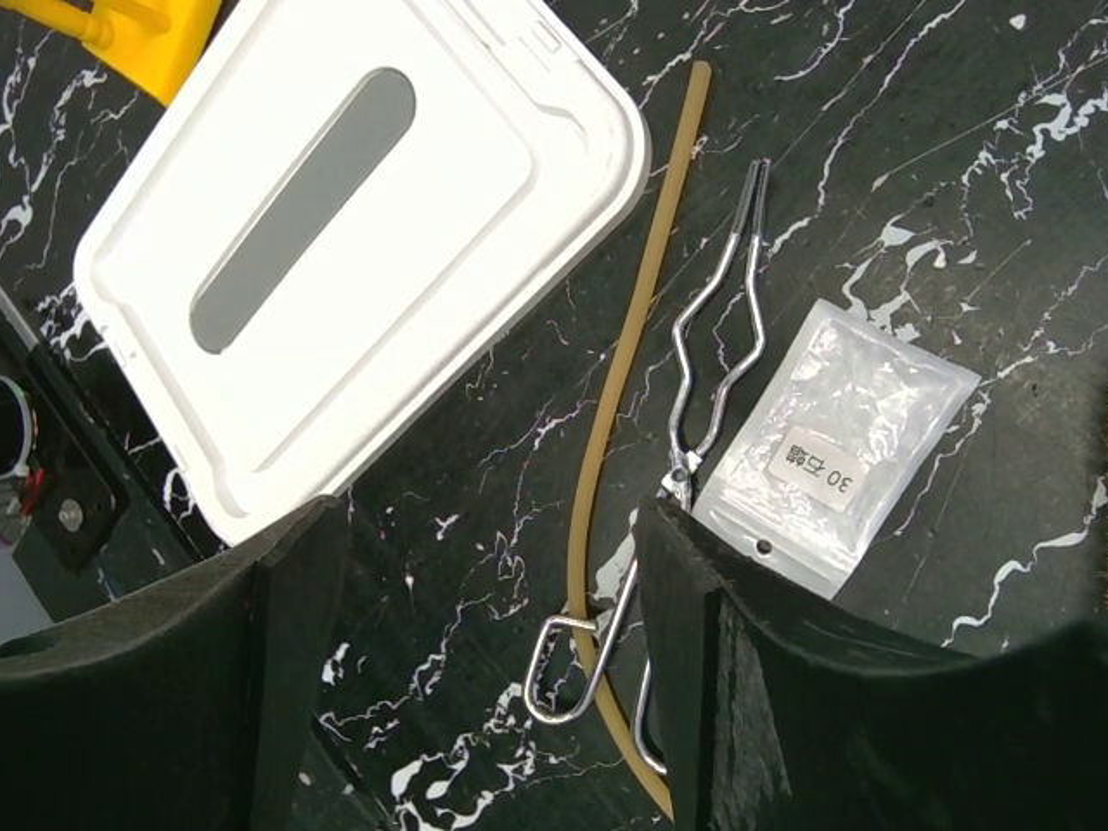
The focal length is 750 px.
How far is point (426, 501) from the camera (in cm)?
34.7
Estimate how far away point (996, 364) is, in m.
0.25
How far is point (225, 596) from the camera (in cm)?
9.2
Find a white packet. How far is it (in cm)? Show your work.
Pixel: (863, 397)
Edge pixels: (759, 402), (903, 491)
Span in the image = sqrt((903 - 759)^2 + (491 - 402)^2) = 169 px
Real span: about 5.8 cm
Depth = focal length * real span / span in the image = 750 * 5.8 / 169 = 25.7 cm
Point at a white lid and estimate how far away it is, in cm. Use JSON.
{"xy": [293, 324], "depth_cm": 35.8}
